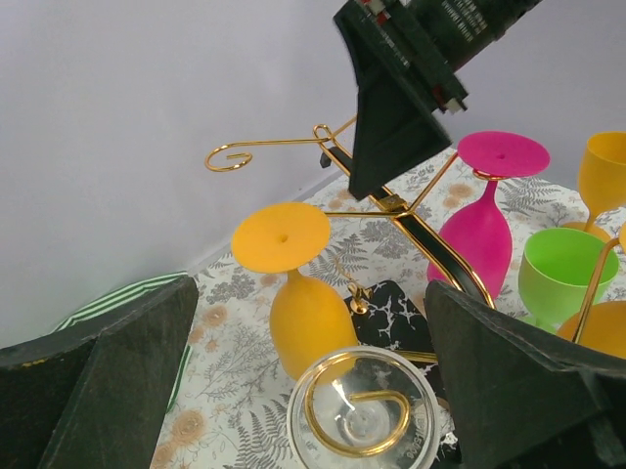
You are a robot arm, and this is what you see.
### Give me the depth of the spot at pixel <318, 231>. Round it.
11 in

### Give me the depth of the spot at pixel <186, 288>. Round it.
6 in

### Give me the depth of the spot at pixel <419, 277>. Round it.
24 in

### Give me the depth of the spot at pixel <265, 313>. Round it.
24 in

